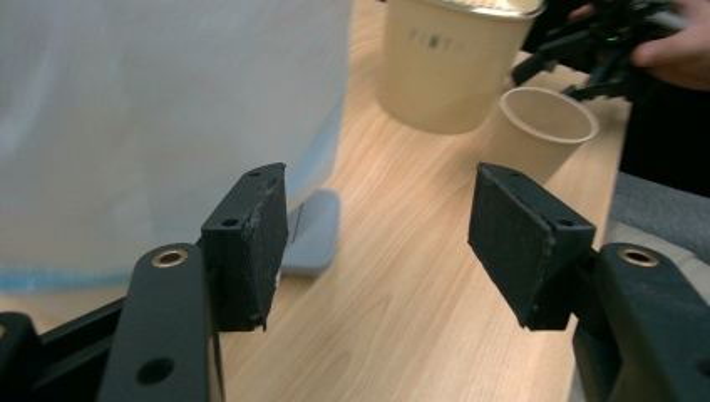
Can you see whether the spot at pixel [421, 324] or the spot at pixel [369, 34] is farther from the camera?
The spot at pixel [369, 34].
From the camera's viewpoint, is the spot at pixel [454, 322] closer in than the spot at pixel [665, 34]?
Yes.
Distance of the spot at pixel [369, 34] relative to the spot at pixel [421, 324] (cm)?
44.2 cm.
